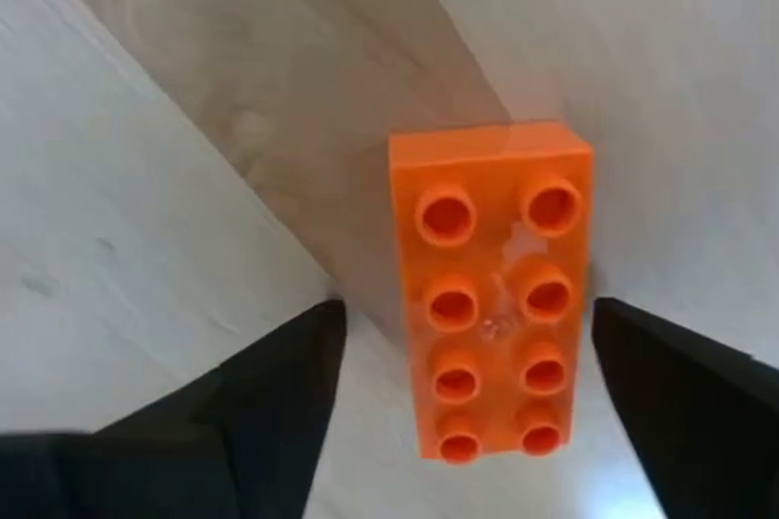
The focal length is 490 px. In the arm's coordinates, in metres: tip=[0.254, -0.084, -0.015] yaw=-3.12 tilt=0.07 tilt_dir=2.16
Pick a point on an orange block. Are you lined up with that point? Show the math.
Orange block: pixel (492, 286)
Going straight down, the gripper lands at: (470, 323)
Gap right in the image ≈ 0.000 m
Gap up in the image ≈ 0.022 m
Image right, in the arm's axes = (cos(yaw), sin(yaw)) = (cos(-3.12), sin(-3.12)) = (-1.000, -0.022)
Image up, in the arm's axes = (-sin(yaw), cos(yaw)) = (0.022, -1.000)
Move = gap right · image right + gap up · image up = 0.000 · (-1.000, -0.022) + 0.022 · (0.022, -1.000) = (0.000, -0.022) m
Goal = tip + move = (0.254, -0.084) + (0.000, -0.022) = (0.254, -0.106) m
Distance to move = √(0.000² + (-0.022)²) = 0.022 m
Lined up (within 0.02 m)? 0.022 ≥ 0.02, so no
